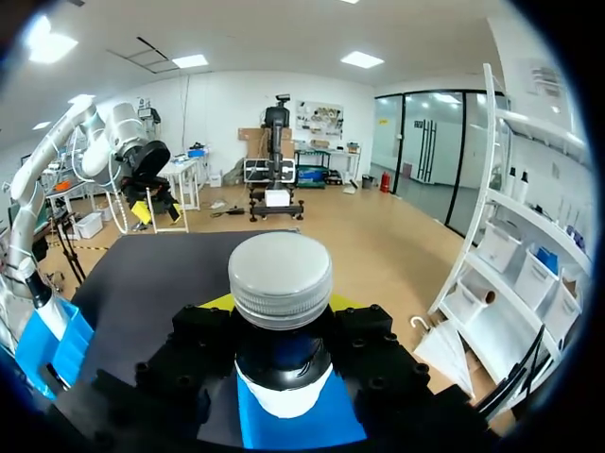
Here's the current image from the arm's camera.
Input: Where along the depth axis is the surface at column 308, row 142, counting from the camera in feet? Reply in plain English.
Output: Its depth is about 13.9 feet.
Input: Of the two, the surface at column 339, row 190 and the surface at column 400, row 305, which is closest to the camera? Reply in plain English.
Output: Looks like the surface at column 400, row 305.
Input: What distance separates the surface at column 281, row 61 from the camera in feet? Reply in plain English.
Output: Depth: 9.6 feet.
Input: Compare the surface at column 165, row 114 with the surface at column 272, row 200: which one is closer to the camera? Reply in plain English.
Output: It's the surface at column 272, row 200.
Input: From where this photo was taken, how far away is the surface at column 206, row 275 in feet? Reply in plain English.
Output: Roughly 1.5 feet from the viewpoint.
